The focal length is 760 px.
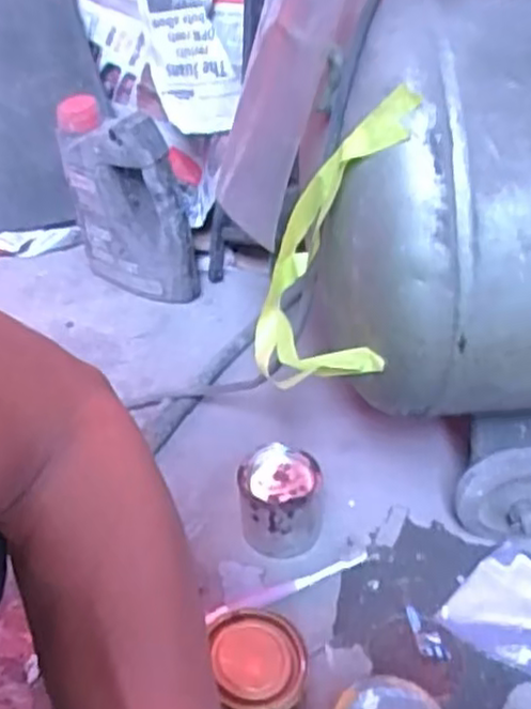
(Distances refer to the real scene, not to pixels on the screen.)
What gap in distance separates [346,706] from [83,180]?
692mm

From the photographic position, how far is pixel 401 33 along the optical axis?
45.7 centimetres

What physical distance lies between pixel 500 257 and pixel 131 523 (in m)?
0.28

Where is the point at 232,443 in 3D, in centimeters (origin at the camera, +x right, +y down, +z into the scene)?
(-3.6, 9.5, 82.8)

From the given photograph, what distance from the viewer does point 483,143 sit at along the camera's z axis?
451 mm

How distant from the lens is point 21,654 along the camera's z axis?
2.160 ft

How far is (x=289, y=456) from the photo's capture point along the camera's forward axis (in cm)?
72.5

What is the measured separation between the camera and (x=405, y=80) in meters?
0.45

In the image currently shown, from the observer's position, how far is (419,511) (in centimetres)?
74.7

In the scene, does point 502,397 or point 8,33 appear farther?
point 8,33

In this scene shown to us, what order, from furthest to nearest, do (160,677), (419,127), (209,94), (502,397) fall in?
(209,94) > (502,397) > (419,127) > (160,677)

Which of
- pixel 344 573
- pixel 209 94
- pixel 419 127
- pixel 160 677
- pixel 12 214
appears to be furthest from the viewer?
pixel 12 214

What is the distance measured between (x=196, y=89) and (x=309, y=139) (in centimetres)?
45.5

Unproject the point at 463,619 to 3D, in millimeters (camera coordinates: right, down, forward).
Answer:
(164, 220, 663)

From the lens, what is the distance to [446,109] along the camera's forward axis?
17.71 inches

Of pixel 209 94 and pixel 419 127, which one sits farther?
pixel 209 94

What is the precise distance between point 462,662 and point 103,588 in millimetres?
438

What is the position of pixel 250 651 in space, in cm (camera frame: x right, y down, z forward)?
(-1.0, 19.0, 50.2)

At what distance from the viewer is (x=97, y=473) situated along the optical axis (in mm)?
292

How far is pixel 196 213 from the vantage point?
42.56 inches

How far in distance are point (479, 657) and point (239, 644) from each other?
229 millimetres

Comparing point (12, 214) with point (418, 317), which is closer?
point (418, 317)

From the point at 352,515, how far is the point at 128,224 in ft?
1.53
